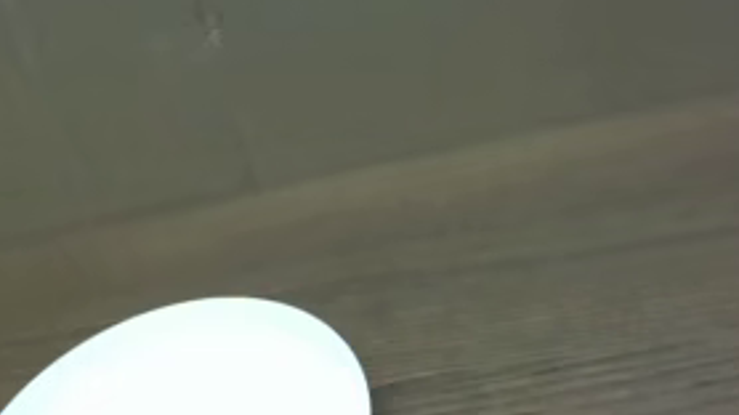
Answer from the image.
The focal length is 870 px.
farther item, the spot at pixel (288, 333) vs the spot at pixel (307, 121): the spot at pixel (307, 121)
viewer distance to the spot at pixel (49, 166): 64.8 centimeters
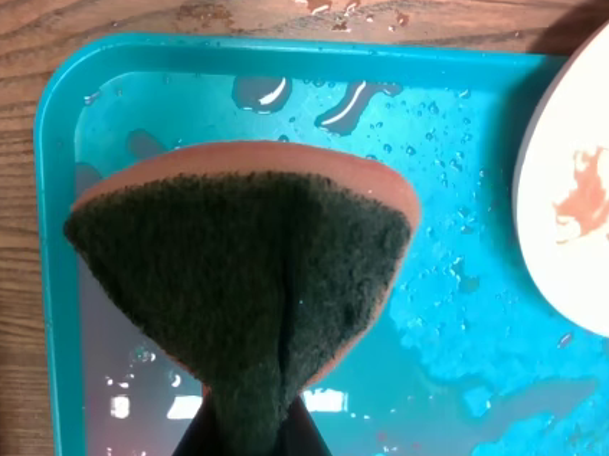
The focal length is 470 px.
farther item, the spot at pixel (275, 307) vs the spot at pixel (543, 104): the spot at pixel (543, 104)
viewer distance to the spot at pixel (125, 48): 20.4 centimeters
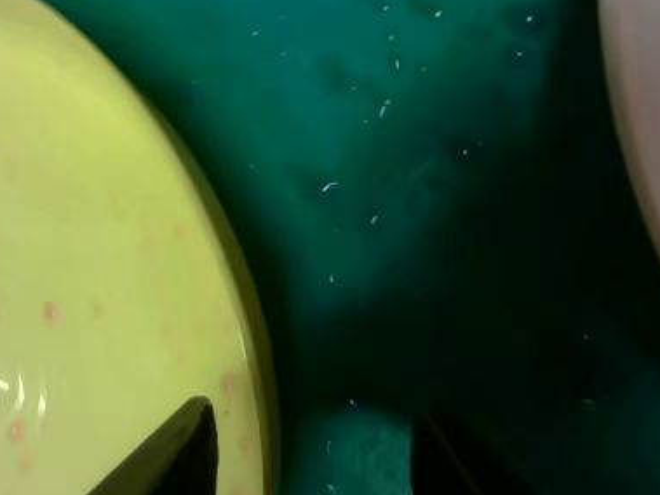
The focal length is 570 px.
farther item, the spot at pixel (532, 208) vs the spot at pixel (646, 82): the spot at pixel (532, 208)
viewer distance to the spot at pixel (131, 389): 12.0 centimeters
